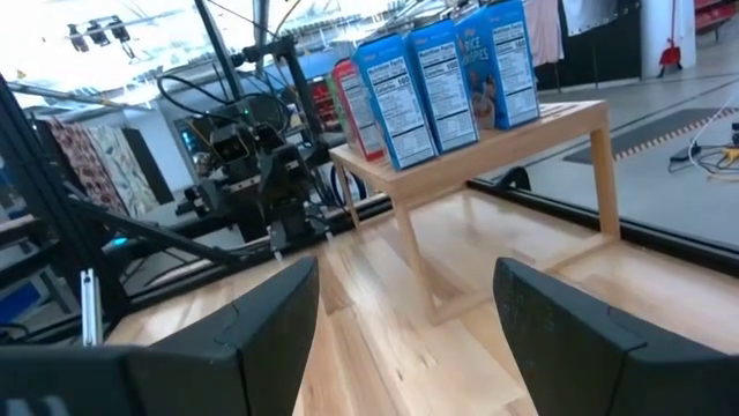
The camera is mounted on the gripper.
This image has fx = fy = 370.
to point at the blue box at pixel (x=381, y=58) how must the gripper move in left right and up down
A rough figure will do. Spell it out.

left by zero centimetres, up by seven centimetres

